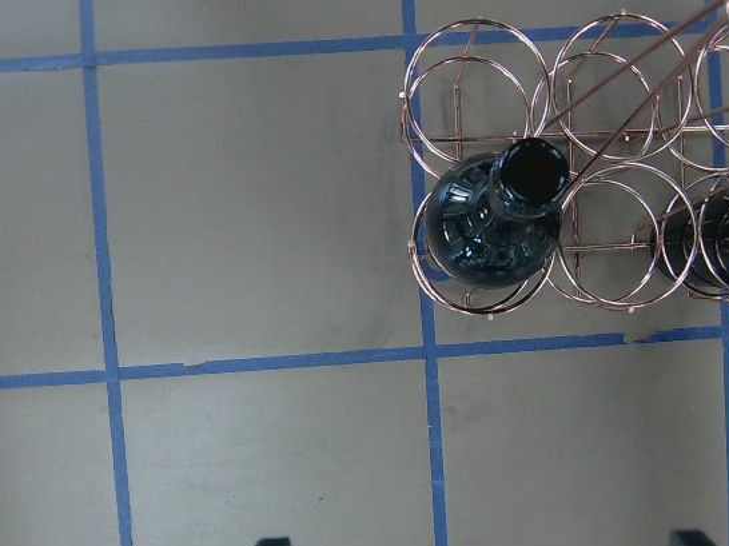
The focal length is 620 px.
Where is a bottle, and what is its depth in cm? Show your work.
Location: (494, 243)
Edges: (429, 196), (560, 223)
Apparent span = √((560 - 429)² + (223 - 196)²) = 134 px
Real span ≈ 7.0 cm
Depth = focal length × real span / apparent span = 620 × 7.0 / 134 = 32.4 cm
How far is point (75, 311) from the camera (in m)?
0.469
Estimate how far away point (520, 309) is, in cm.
48.1
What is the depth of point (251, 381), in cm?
47.6
